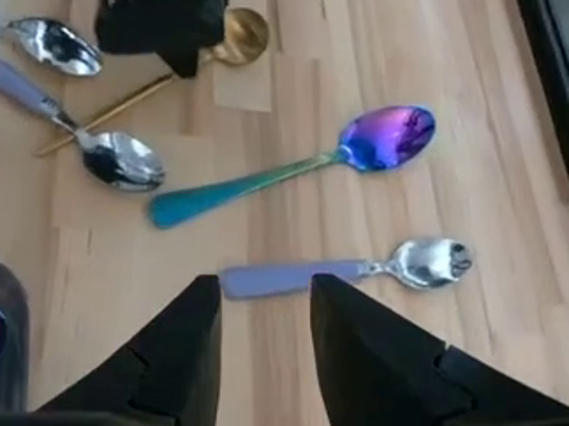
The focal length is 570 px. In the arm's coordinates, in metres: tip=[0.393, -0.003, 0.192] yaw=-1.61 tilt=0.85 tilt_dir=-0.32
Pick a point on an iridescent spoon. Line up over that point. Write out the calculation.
Iridescent spoon: pixel (390, 132)
Going straight down, the gripper lands at: (118, 404)
Offset right in the image: about 0.158 m
Offset up in the image: about 0.168 m
Image right, in the arm's axes = (cos(yaw), sin(yaw)) = (cos(-1.61), sin(-1.61)) = (-0.039, -0.999)
Image up, in the arm's axes = (-sin(yaw), cos(yaw)) = (0.999, -0.039)
Move = offset right * image right + offset up * image up = 0.158 * (-0.039, -0.999) + 0.168 * (0.999, -0.039) = (0.162, -0.164) m
New position = tip + move = (0.393, -0.003) + (0.162, -0.164) = (0.555, -0.167) m
Length of the move = sqrt(0.162^2 + (-0.164)^2) = 0.231 m
Lined up already (within 0.02 m)? 0.231 >= 0.02, so no
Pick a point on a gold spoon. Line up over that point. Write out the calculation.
Gold spoon: pixel (245, 46)
Going straight down, the gripper lands at: (118, 404)
Offset right in the image: about 0.068 m
Offset up in the image: about 0.234 m
Image right, in the arm's axes = (cos(yaw), sin(yaw)) = (cos(-1.61), sin(-1.61)) = (-0.039, -0.999)
Image up, in the arm's axes = (-sin(yaw), cos(yaw)) = (0.999, -0.039)
Move = offset right * image right + offset up * image up = 0.068 * (-0.039, -0.999) + 0.234 * (0.999, -0.039) = (0.231, -0.077) m
New position = tip + move = (0.393, -0.003) + (0.231, -0.077) = (0.624, -0.080) m
Length of the move = sqrt(0.231^2 + (-0.077)^2) = 0.243 m
Lined up already (within 0.02 m)? 0.243 >= 0.02, so no
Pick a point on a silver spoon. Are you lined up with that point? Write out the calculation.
Silver spoon: pixel (428, 264)
Going straight down, the gripper lands at: (118, 404)
Offset right in the image: about 0.183 m
Offset up in the image: about 0.085 m
Image right, in the arm's axes = (cos(yaw), sin(yaw)) = (cos(-1.61), sin(-1.61)) = (-0.039, -0.999)
Image up, in the arm's axes = (-sin(yaw), cos(yaw)) = (0.999, -0.039)
Move = offset right * image right + offset up * image up = 0.183 * (-0.039, -0.999) + 0.085 * (0.999, -0.039) = (0.078, -0.186) m
New position = tip + move = (0.393, -0.003) + (0.078, -0.186) = (0.471, -0.189) m
Length of the move = sqrt(0.078^2 + (-0.186)^2) = 0.202 m
Lined up (within 0.02 m)? 0.202 >= 0.02, so no
